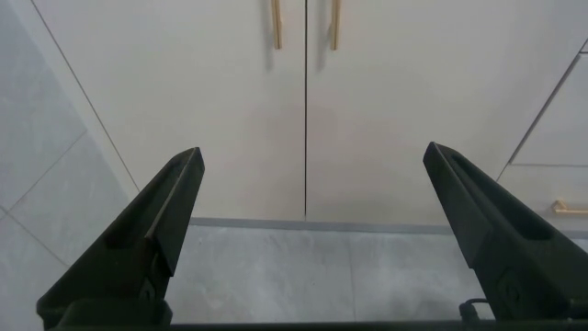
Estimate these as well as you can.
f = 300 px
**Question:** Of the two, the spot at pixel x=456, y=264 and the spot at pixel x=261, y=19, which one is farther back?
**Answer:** The spot at pixel x=456, y=264.

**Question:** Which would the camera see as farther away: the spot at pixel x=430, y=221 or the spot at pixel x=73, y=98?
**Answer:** The spot at pixel x=430, y=221.

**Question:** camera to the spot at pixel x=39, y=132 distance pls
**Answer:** 48cm.

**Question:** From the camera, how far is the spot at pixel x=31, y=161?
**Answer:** 47cm.

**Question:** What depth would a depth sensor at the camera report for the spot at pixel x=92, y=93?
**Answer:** 52cm.

